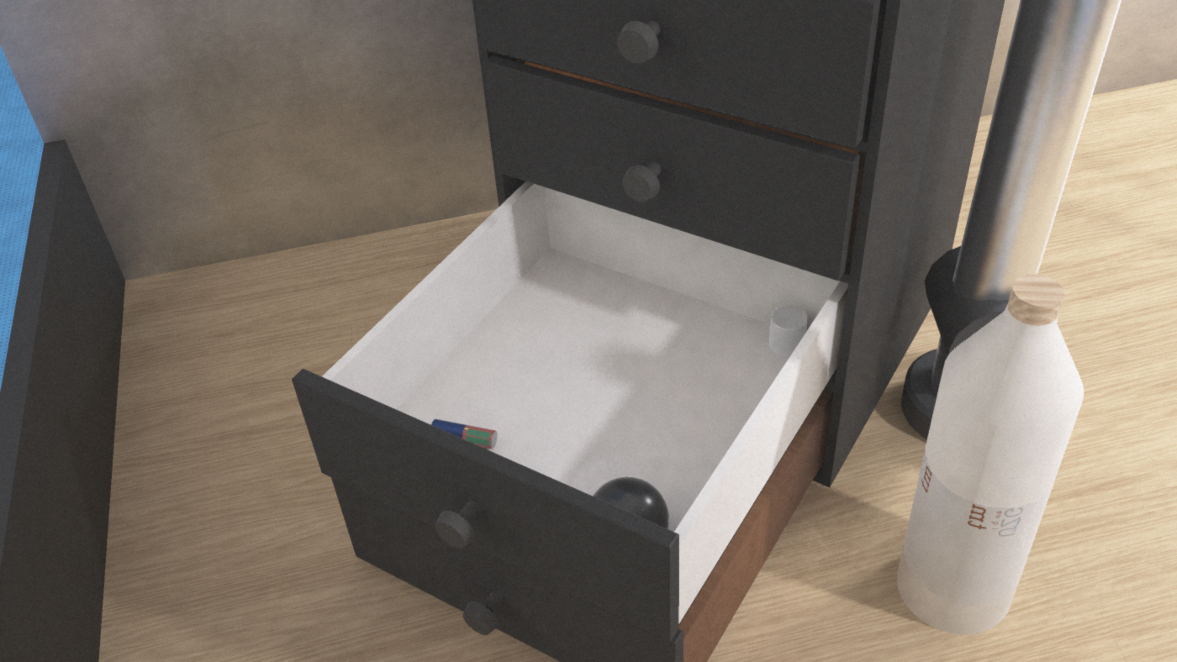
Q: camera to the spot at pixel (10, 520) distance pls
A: about 78.2 centimetres
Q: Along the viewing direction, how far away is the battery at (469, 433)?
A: about 87.1 centimetres
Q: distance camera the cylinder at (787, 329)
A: about 91.1 centimetres
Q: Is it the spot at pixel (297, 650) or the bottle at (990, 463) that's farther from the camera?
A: the spot at pixel (297, 650)
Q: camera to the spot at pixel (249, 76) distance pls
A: about 112.7 centimetres
